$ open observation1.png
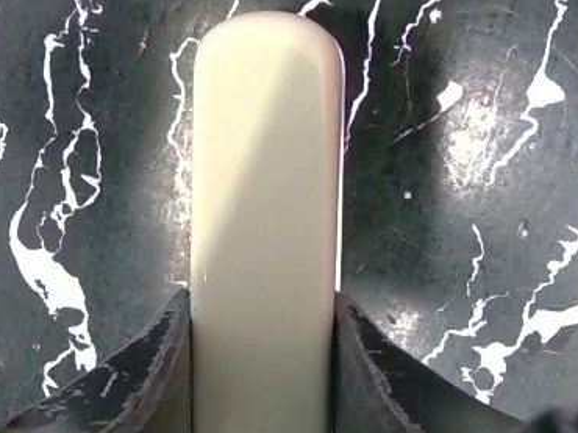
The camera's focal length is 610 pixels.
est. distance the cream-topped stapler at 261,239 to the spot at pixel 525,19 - 7.9 cm
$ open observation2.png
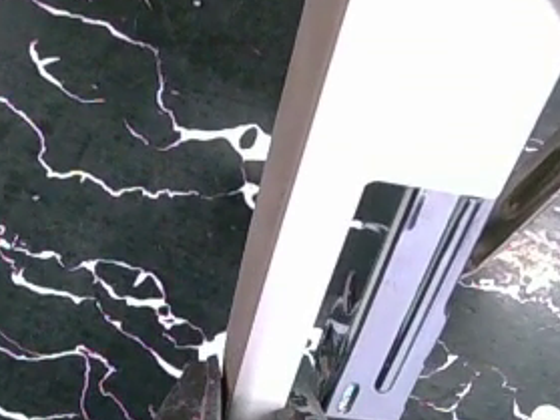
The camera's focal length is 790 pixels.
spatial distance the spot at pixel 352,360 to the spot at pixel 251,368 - 1.8 cm
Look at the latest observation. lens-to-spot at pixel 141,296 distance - 23.3 cm
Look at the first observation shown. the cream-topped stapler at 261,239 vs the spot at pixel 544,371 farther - the spot at pixel 544,371
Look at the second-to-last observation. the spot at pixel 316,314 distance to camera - 11.6 cm
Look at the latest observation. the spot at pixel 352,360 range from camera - 12.5 cm
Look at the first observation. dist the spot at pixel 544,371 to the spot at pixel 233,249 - 9.9 cm
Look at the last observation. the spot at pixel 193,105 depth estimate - 23.9 cm
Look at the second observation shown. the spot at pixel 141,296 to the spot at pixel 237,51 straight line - 7.9 cm
